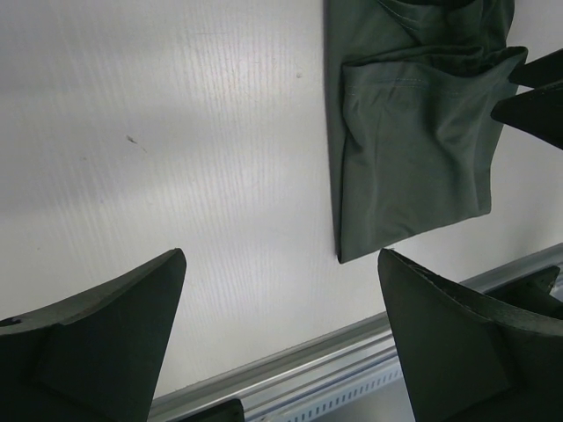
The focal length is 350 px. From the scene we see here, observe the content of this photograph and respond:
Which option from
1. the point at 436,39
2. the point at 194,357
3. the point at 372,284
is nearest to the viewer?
the point at 436,39

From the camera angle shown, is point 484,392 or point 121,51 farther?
point 121,51

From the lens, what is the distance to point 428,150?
0.337 meters

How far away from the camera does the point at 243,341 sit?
1.217ft

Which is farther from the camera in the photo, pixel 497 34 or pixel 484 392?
pixel 497 34

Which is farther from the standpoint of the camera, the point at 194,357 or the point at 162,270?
the point at 194,357

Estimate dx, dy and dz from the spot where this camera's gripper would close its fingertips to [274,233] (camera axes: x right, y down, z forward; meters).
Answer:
(0.002, -0.005, 0.171)

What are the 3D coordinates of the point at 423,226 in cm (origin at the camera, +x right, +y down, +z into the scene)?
(16.6, 0.7, 37.5)

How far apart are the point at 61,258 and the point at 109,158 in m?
0.085

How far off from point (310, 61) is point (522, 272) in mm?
537

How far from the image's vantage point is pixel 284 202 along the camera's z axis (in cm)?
31.0

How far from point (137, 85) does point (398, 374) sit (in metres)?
0.542

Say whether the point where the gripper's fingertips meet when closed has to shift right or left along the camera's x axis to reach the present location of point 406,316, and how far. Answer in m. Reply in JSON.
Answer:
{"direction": "right", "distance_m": 0.046}

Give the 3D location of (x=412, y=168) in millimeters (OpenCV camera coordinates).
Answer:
(139, -52, 341)

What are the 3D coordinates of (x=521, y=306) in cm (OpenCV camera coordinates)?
(41.4, 14.2, 55.8)

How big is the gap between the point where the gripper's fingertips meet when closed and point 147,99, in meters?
0.150

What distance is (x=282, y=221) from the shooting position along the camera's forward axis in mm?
319

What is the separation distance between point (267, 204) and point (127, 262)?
0.124m

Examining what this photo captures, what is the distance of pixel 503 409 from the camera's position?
6.7 centimetres

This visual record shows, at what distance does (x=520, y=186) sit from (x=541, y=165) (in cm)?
4.0

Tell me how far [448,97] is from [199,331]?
0.326 metres

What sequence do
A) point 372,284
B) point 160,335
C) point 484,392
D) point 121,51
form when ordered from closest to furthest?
point 484,392 → point 160,335 → point 121,51 → point 372,284

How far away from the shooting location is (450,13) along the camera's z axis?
0.276 m

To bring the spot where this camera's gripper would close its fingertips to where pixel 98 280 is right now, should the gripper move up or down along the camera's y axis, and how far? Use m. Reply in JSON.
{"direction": "down", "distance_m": 0.031}

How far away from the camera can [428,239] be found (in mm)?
419

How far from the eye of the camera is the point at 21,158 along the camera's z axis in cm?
21.6

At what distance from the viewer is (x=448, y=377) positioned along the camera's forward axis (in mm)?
85
